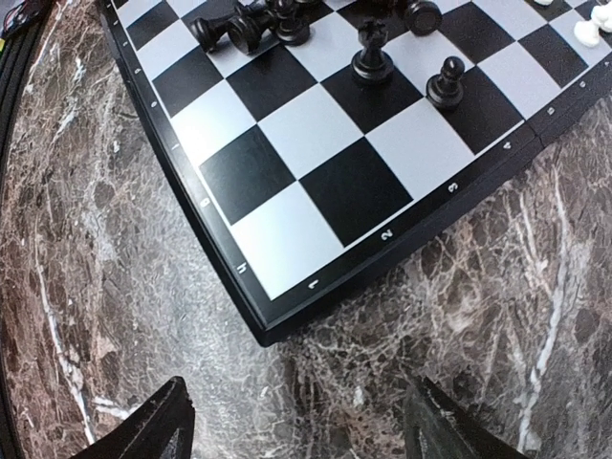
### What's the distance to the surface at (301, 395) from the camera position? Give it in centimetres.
12.7 centimetres.

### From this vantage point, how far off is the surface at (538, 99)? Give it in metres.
0.109 metres.

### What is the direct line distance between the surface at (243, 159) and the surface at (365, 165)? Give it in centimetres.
4.9 centimetres.

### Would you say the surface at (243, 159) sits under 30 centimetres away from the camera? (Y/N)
Y.

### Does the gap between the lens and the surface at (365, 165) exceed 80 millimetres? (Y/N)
Y.

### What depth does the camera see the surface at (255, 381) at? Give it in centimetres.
13.2 centimetres.

